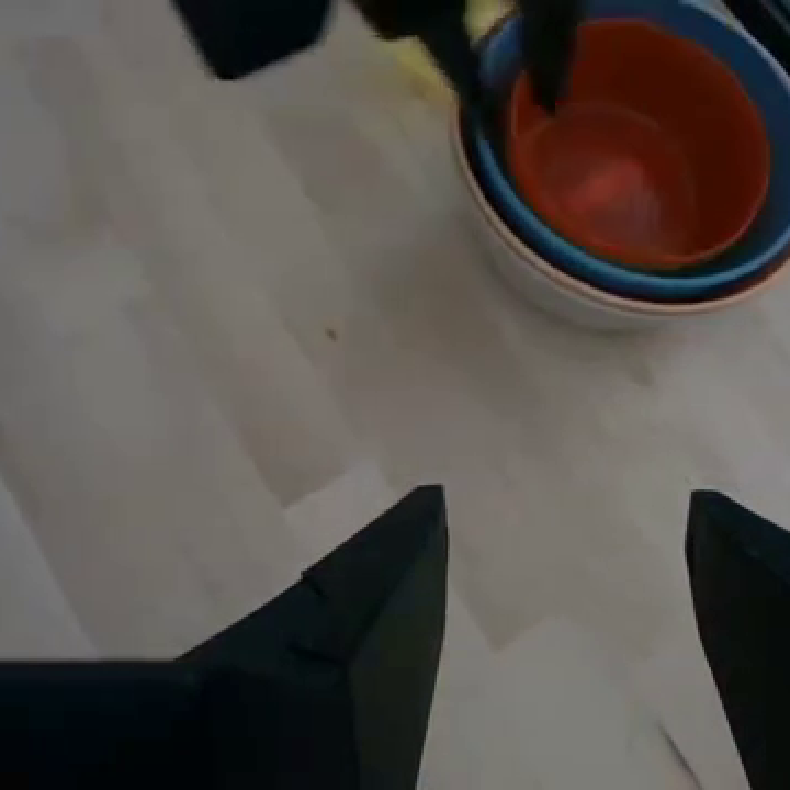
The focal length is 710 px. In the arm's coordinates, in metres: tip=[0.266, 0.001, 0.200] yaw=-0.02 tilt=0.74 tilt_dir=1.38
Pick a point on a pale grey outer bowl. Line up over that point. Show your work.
Pale grey outer bowl: pixel (540, 275)
Going straight down, the gripper lands at: (436, 613)
Gap right in the image ≈ 0.032 m
Gap up in the image ≈ 0.129 m
Image right, in the arm's axes = (cos(yaw), sin(yaw)) = (cos(-0.02), sin(-0.02)) = (1.000, -0.020)
Image up, in the arm's axes = (-sin(yaw), cos(yaw)) = (0.020, 1.000)
Move = gap right * image right + gap up * image up = 0.032 * (1.000, -0.020) + 0.129 * (0.020, 1.000) = (0.035, 0.128) m
Target = tip + move = (0.266, 0.001) + (0.035, 0.128) = (0.301, 0.129) m
Length of the move = sqrt(0.035^2 + 0.128^2) = 0.133 m
Already lined up (within 0.02 m)? 0.133 >= 0.02, so no
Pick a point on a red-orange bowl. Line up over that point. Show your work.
Red-orange bowl: pixel (639, 143)
Going straight down, the gripper lands at: (436, 613)
Gap right in the image ≈ 0.093 m
Gap up in the image ≈ 0.230 m
Image right, in the arm's axes = (cos(yaw), sin(yaw)) = (cos(-0.02), sin(-0.02)) = (1.000, -0.020)
Image up, in the arm's axes = (-sin(yaw), cos(yaw)) = (0.020, 1.000)
Move = gap right * image right + gap up * image up = 0.093 * (1.000, -0.020) + 0.230 * (0.020, 1.000) = (0.098, 0.228) m
Target = tip + move = (0.266, 0.001) + (0.098, 0.228) = (0.364, 0.229) m
Length of the move = sqrt(0.098^2 + 0.228^2) = 0.248 m
Already lined up (within 0.02 m)? 0.248 >= 0.02, so no
